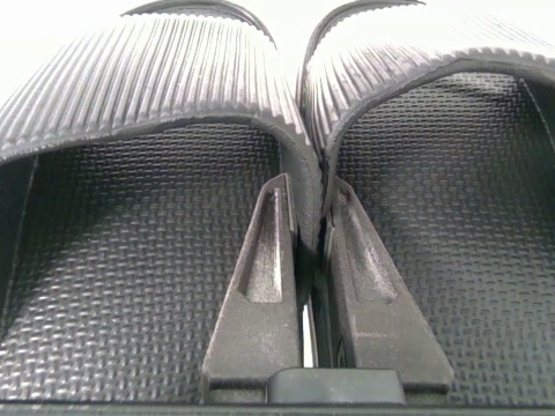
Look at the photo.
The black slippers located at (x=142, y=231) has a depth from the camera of 14.1cm.
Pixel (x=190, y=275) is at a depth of 13.0cm.
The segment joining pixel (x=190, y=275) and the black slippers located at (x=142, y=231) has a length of 2.7cm.
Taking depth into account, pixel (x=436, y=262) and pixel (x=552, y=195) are 5.8cm apart.
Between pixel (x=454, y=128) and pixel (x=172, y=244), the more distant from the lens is pixel (x=454, y=128).
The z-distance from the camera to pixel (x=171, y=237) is 13.9cm.
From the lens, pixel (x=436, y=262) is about 13.9cm away.
